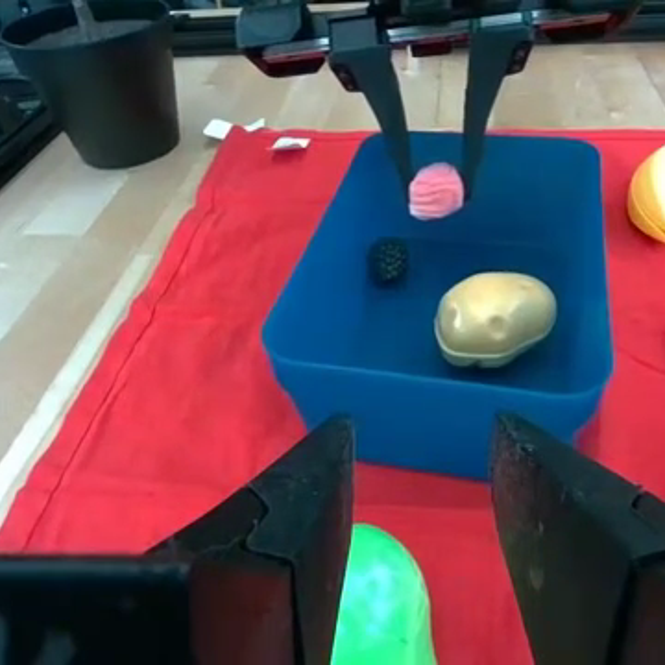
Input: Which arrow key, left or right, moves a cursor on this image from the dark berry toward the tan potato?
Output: Right.
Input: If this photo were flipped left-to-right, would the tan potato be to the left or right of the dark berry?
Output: Left.
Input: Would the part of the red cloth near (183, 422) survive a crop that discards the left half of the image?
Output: No.
